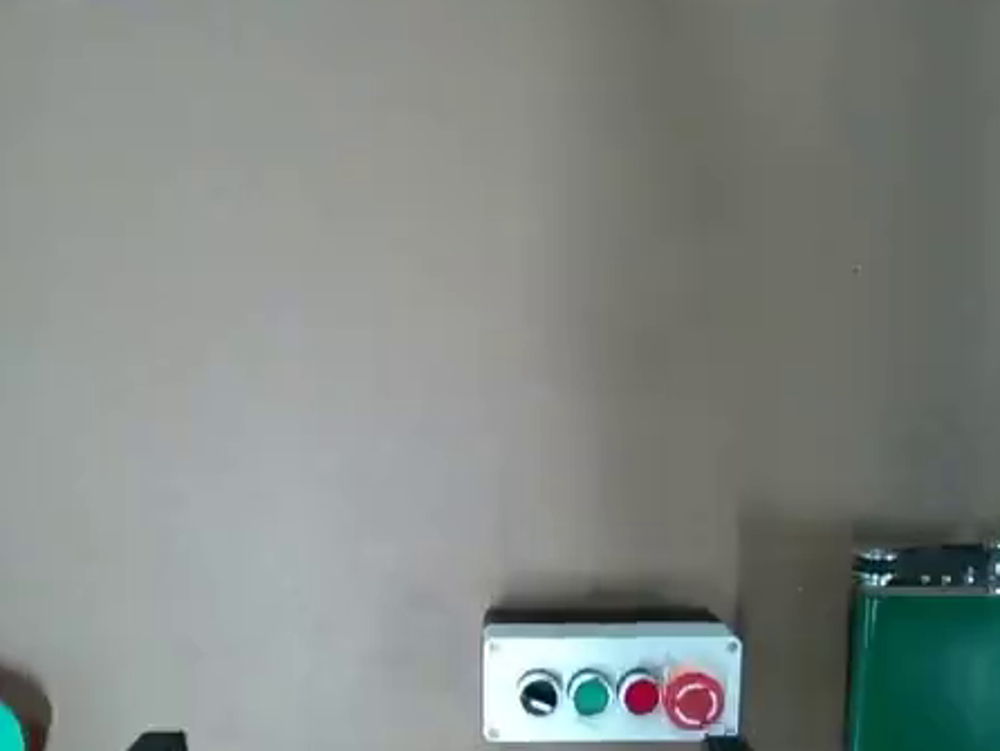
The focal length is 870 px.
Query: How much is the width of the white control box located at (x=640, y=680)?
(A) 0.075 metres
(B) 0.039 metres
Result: A
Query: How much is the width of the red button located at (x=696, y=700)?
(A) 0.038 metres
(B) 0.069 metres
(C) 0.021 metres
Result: A
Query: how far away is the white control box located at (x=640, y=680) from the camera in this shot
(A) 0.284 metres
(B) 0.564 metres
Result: B
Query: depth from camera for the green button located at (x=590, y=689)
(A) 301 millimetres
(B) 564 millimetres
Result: B
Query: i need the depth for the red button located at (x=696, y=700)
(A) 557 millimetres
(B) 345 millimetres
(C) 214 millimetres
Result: A
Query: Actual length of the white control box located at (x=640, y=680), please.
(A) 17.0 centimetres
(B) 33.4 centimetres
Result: A
